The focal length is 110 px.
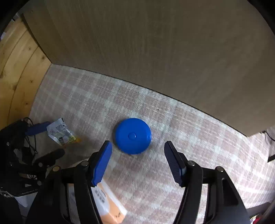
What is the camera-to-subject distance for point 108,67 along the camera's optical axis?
0.14 metres

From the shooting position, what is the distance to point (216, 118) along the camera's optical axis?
4.73 inches

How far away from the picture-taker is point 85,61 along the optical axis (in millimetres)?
140

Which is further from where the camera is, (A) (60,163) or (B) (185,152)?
(A) (60,163)

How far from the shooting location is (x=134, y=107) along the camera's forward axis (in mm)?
144

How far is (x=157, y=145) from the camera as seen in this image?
0.425 ft

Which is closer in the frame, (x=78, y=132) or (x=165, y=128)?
(x=165, y=128)

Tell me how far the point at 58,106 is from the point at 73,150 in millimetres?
98

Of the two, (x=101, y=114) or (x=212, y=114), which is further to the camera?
(x=101, y=114)

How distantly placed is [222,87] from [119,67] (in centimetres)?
11.6

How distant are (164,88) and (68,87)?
0.18 m

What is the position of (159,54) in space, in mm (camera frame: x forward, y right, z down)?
(77, 18, -50)

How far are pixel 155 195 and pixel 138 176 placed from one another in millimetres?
38

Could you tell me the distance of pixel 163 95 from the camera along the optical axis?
14.1 cm

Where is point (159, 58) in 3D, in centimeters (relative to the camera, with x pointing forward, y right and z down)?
(8.1, 1.8, -4.8)

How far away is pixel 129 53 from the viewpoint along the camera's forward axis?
8.9 cm

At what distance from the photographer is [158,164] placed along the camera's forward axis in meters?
0.12
